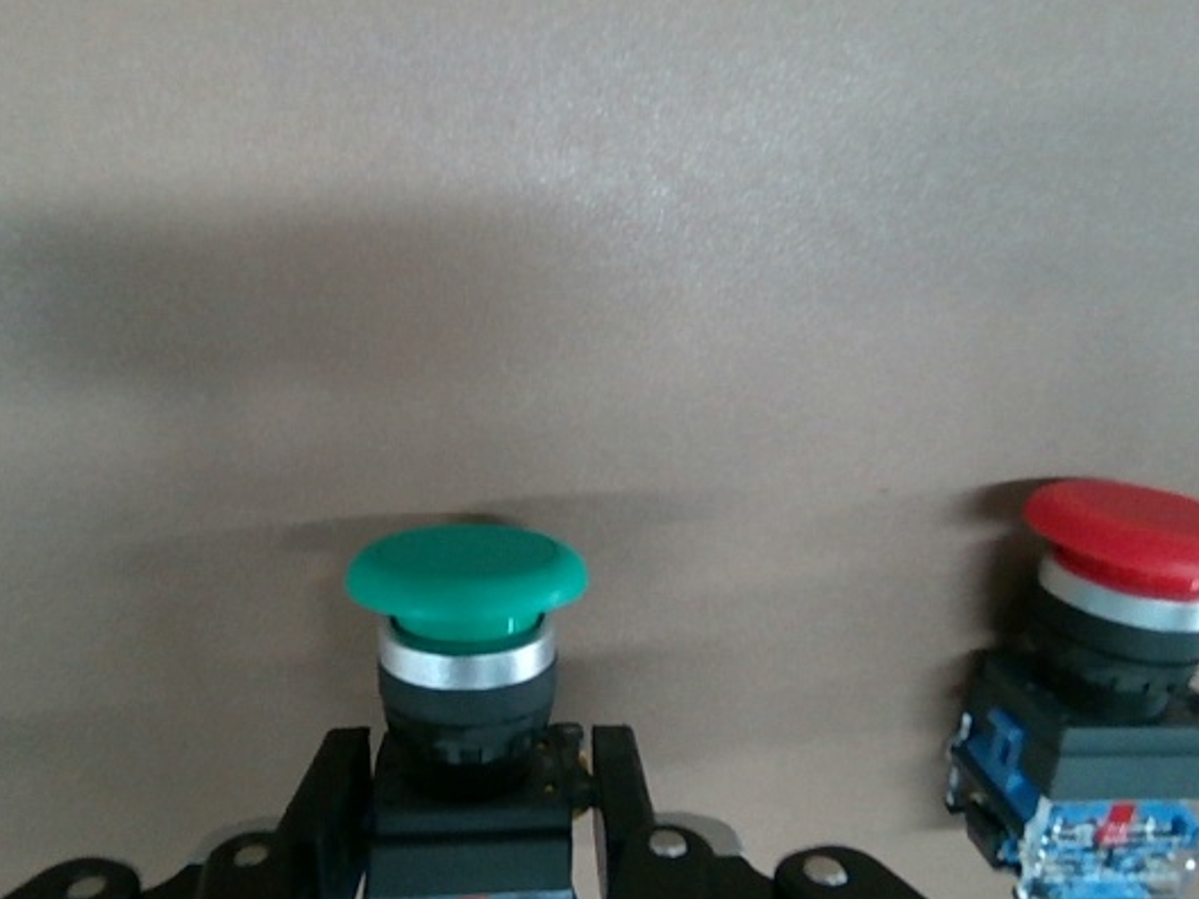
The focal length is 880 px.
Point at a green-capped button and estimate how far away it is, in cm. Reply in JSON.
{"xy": [464, 586], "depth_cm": 13.3}
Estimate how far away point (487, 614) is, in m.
0.130
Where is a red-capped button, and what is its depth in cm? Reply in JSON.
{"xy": [1145, 541], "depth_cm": 14.7}
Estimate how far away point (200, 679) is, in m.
0.166
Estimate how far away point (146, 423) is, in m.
0.154
